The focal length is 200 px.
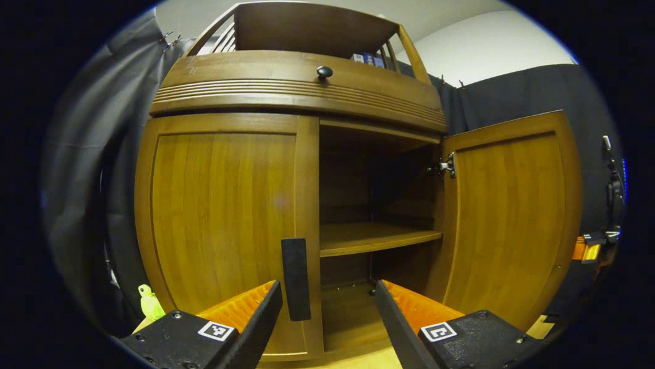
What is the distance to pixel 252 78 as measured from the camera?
0.243 metres

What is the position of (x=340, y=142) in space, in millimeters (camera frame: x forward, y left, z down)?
(392, -27, -96)

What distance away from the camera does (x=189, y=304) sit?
0.184 meters

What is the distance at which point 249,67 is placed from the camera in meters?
0.245

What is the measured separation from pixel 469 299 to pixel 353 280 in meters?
0.491

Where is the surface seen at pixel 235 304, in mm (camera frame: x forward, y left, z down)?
(92, 58, 84)

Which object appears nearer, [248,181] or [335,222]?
[248,181]

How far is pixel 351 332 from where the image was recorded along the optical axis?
34.4 centimetres

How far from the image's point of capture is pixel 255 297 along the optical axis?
108 mm

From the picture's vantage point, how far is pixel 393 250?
1.724 feet

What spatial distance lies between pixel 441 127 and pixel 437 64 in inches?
58.05

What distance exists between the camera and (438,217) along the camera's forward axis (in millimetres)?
346

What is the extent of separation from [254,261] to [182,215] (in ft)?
0.388

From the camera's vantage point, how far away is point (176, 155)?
0.205 meters

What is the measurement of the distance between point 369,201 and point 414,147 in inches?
11.09

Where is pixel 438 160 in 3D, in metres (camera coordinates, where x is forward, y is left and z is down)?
(0.347, -0.220, -0.058)

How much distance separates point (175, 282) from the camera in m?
0.183

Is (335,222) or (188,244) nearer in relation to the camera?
(188,244)

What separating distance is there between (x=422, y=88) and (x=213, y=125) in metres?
0.393

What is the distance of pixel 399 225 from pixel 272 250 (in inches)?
13.41

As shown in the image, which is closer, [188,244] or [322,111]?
[188,244]

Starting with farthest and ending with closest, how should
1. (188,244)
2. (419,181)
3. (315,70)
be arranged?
(419,181) > (315,70) > (188,244)

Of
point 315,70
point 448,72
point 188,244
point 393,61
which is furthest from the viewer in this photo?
point 448,72
